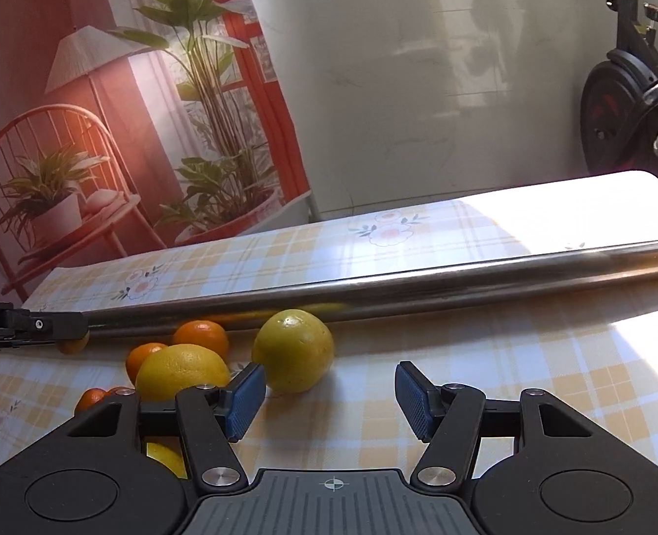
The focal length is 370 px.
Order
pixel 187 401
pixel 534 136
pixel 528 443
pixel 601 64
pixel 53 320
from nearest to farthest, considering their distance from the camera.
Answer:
1. pixel 528 443
2. pixel 187 401
3. pixel 53 320
4. pixel 601 64
5. pixel 534 136

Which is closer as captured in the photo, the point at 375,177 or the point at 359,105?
the point at 359,105

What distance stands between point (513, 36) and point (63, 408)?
1421 millimetres

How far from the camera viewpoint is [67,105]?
2.105 feet

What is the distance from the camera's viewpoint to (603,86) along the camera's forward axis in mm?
744

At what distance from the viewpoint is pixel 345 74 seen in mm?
1104

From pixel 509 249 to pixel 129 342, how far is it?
327 mm

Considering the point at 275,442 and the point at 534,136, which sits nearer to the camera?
the point at 275,442

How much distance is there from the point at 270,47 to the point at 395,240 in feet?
3.50

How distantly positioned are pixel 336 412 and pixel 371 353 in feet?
0.14

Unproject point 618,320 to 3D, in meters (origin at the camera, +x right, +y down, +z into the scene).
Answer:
(0.179, 0.030, 0.173)

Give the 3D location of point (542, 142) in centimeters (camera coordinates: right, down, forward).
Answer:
(79.0, -47.2, 113.7)

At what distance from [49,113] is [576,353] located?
100.4 cm

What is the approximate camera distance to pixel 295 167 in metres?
1.09

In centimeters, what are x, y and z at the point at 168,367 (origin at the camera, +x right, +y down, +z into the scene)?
(-8.7, 5.3, 17.8)

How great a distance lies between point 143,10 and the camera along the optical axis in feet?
2.16

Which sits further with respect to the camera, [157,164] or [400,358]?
[157,164]

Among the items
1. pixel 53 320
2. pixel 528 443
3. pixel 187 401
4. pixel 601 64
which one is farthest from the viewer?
pixel 601 64

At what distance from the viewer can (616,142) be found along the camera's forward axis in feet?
2.43

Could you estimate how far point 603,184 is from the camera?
30.1cm

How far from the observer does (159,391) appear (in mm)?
173

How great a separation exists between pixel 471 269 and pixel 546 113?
4.078 feet

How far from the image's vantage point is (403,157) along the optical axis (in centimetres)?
126.7
